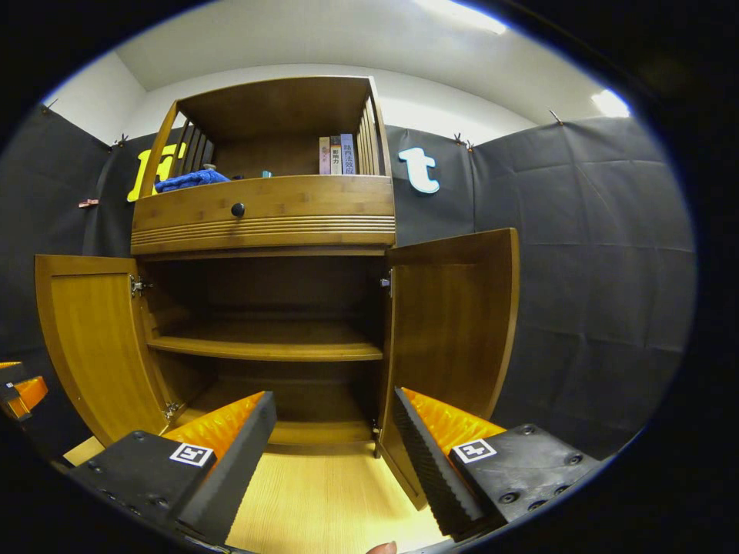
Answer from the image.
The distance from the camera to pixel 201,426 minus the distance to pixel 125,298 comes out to -9.1 inches.
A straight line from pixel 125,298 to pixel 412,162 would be 48.1 inches long.
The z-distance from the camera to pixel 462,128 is 46.8 inches.
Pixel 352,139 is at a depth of 25.8 inches.
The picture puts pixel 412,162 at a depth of 41.6 inches.
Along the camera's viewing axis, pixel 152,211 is 13.4 inches out.
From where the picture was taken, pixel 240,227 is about 15.2 inches away.
